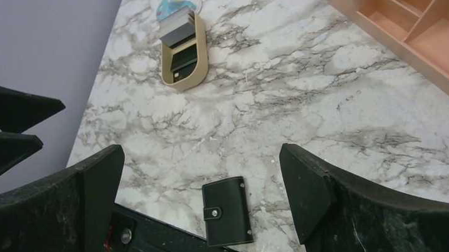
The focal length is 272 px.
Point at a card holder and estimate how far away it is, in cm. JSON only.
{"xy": [226, 211], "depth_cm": 44.1}
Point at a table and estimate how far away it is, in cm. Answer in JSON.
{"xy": [297, 108], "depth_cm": 44.7}
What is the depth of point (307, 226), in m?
0.109
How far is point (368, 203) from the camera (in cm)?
6.9
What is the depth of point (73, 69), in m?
0.813
